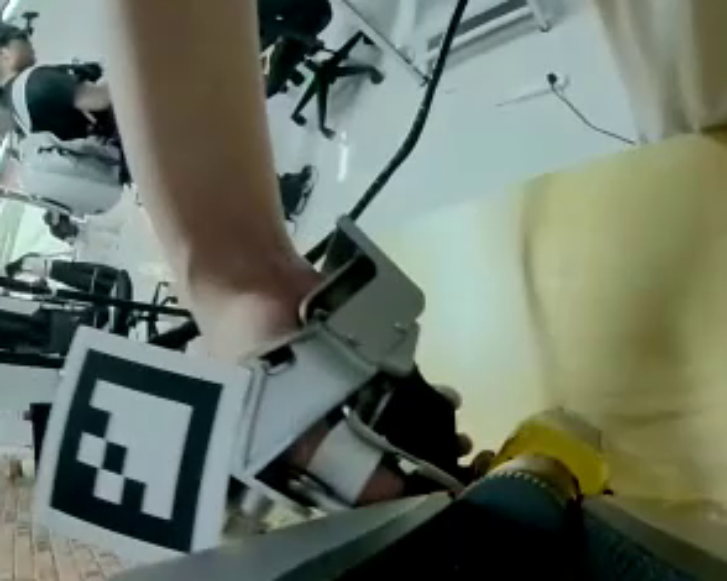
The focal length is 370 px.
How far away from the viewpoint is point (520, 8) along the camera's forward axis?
1203 mm

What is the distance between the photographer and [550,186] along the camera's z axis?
29.2 centimetres

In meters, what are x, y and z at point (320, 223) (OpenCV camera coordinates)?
(-0.214, -0.322, 1.897)

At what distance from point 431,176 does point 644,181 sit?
1.25 m

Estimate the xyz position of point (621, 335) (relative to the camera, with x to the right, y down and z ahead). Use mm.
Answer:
(186, 32, 226)

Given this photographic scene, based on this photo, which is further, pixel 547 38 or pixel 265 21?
pixel 265 21

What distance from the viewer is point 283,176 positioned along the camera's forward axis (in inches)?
84.54

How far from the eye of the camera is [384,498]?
131mm

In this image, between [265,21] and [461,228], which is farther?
[265,21]

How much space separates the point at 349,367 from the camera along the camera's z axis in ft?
0.46

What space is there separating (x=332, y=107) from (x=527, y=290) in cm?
208.2

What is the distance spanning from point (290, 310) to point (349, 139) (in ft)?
6.14

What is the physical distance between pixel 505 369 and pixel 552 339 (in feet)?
0.16

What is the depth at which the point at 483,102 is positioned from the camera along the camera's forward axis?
1317mm

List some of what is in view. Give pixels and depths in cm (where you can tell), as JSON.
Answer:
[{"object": "bottle", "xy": [522, 495], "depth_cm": 8.3}, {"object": "yellow cap", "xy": [552, 438]}]

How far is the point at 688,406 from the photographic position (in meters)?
0.18

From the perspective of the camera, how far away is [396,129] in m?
1.64

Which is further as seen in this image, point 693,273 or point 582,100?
point 582,100
